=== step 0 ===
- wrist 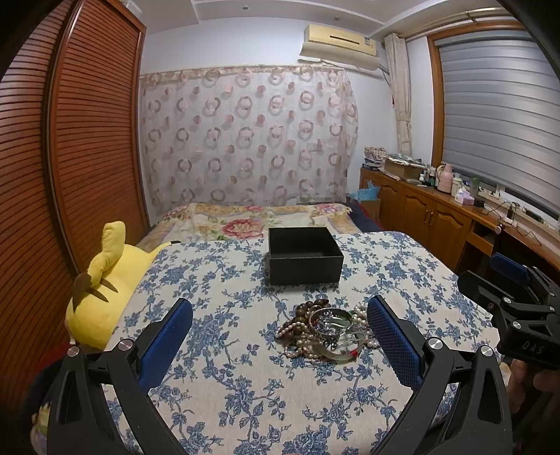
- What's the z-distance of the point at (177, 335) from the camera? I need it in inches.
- ~3.5 inches.
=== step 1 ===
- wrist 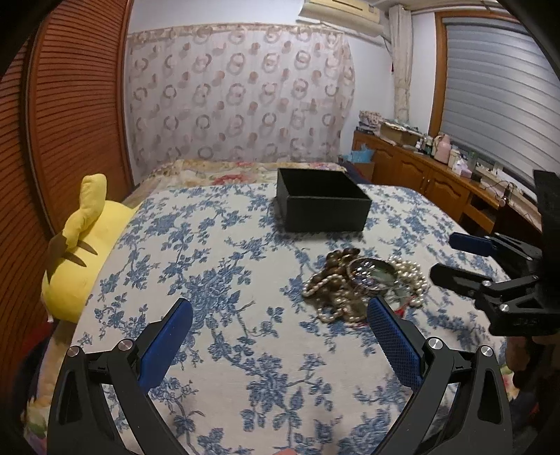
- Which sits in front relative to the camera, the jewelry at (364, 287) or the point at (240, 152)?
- The jewelry at (364, 287).
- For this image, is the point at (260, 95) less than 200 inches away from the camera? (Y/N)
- Y.
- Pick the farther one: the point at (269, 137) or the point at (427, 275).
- The point at (269, 137).
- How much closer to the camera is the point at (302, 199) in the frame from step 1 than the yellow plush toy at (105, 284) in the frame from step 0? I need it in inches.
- 6.9 inches.
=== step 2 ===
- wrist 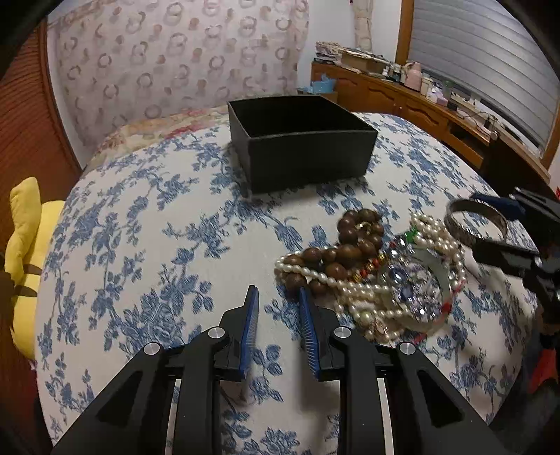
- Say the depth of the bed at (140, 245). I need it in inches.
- ~6.1 inches.
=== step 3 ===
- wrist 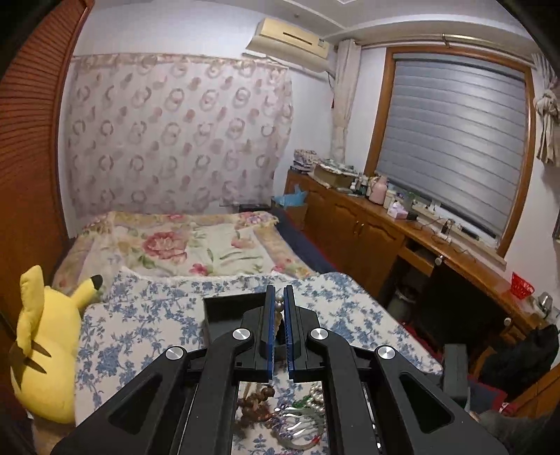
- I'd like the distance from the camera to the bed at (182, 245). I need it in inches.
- ~42.4 inches.
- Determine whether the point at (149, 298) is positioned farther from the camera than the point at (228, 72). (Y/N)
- N.
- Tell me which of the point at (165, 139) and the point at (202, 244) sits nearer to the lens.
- The point at (202, 244).
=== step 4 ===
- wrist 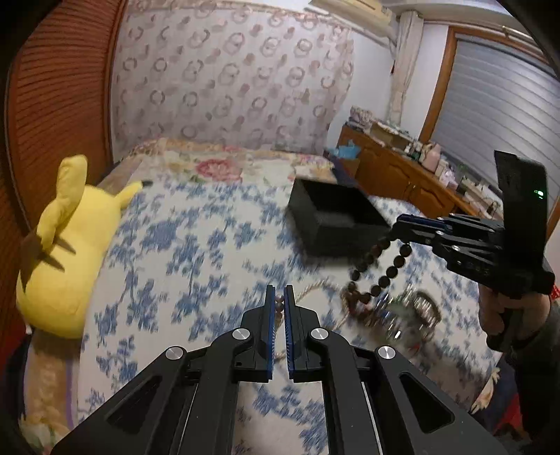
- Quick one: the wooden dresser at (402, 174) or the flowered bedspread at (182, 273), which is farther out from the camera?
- The wooden dresser.
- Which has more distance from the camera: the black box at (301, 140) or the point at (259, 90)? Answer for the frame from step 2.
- The point at (259, 90).
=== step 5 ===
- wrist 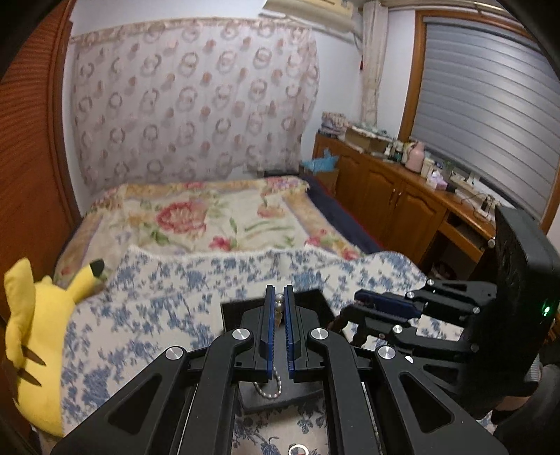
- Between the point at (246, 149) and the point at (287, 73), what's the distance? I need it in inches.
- ~33.3 inches.
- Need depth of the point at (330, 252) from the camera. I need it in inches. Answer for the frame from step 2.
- ~5.1 inches.
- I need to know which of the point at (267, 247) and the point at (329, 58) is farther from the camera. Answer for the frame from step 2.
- The point at (329, 58).
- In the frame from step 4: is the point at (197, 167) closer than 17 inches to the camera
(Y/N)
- N.
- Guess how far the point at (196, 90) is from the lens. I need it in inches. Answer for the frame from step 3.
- ~58.9 inches.
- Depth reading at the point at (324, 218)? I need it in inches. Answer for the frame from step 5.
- ~43.0 inches.
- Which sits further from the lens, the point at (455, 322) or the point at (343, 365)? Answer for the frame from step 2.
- The point at (455, 322).
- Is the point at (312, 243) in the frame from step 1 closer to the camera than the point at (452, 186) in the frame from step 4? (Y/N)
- Y.
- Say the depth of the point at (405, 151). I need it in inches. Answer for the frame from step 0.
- ~73.2 inches.
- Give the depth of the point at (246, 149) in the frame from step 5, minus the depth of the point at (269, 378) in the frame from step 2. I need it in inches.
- 70.1 inches.
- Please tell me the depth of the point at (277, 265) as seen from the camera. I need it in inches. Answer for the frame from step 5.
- ~27.7 inches.
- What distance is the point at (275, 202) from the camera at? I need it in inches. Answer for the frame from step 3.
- ~85.5 inches.
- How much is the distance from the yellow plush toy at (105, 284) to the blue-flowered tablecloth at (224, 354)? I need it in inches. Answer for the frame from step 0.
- ~18.7 inches.
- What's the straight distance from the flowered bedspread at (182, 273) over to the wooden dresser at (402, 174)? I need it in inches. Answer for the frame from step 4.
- ~67.9 inches.
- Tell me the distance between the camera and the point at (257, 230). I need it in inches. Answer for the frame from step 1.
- ~12.3 inches.
